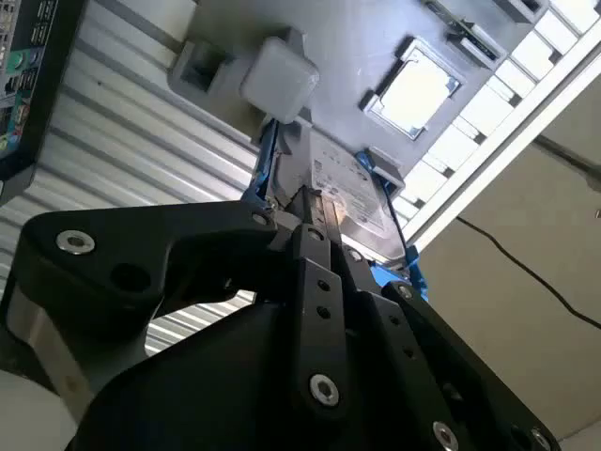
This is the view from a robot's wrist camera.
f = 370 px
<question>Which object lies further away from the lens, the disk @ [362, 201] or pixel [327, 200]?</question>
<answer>I'd go with the disk @ [362, 201].</answer>
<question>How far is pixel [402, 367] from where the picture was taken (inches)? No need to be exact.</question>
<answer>It's 3 inches away.</answer>
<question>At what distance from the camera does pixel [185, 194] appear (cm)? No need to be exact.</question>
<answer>The depth is 35 centimeters.</answer>
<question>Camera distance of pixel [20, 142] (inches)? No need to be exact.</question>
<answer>It's 12 inches away.</answer>
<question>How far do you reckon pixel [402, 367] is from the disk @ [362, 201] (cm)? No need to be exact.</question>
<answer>approx 17 centimeters</answer>
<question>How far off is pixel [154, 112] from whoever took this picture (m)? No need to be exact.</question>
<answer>About 0.31 meters.</answer>
